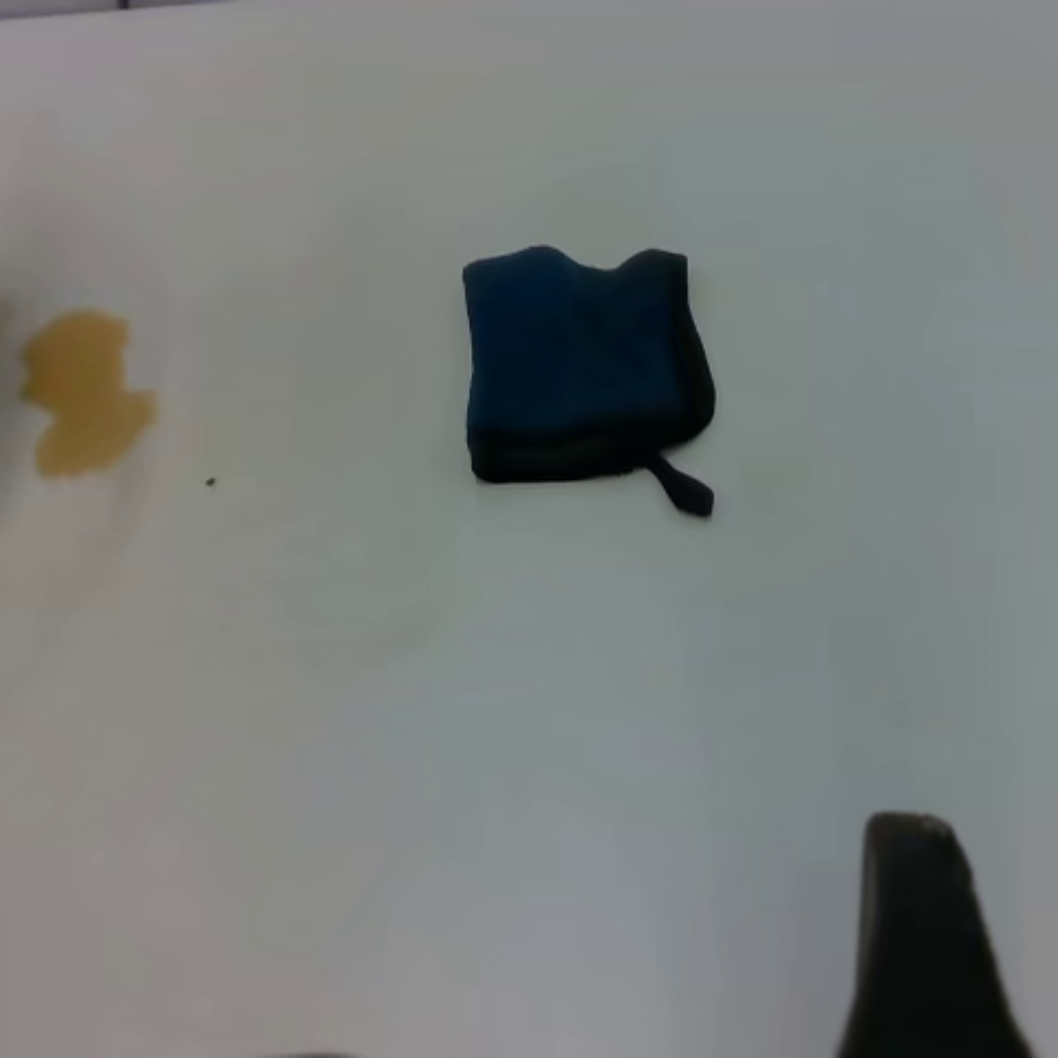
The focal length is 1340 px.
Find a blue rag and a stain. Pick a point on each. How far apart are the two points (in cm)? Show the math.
Blue rag: pixel (583, 364), depth ≈ 59.7 cm
Stain: pixel (87, 395), depth ≈ 61.7 cm
Offset in the image plane ≈ 22.7 cm
Depth offset = 61.7 - 59.7 = 2.0 cm
Total distance = √(offset in the image plane² + depth offset²) = √(22.7² + 2.0²) = 22.8 cm
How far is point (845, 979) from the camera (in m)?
0.463
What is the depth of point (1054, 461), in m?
0.579
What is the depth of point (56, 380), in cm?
62.3
